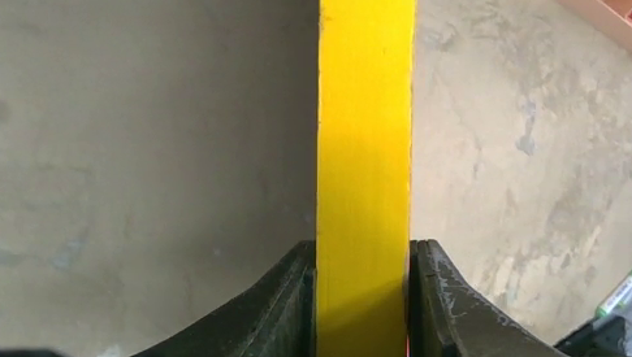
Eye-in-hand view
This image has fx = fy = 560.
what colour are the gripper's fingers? black
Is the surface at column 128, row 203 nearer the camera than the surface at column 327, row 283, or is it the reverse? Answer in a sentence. For the surface at column 128, row 203 versus the surface at column 327, row 283, closer to the camera is the surface at column 327, row 283.
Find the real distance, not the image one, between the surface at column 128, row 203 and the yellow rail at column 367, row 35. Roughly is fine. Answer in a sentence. Between the surface at column 128, row 203 and the yellow rail at column 367, row 35, the distance is 262mm.
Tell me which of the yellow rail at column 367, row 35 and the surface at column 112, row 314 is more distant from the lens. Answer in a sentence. Checking the yellow rail at column 367, row 35 against the surface at column 112, row 314, the farther from the camera turns out to be the surface at column 112, row 314.
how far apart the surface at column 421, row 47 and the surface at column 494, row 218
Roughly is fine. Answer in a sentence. The surface at column 421, row 47 and the surface at column 494, row 218 sit about 194mm from each other.
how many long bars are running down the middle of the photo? there's just one.
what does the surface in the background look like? a worn, stained grey-beige surface
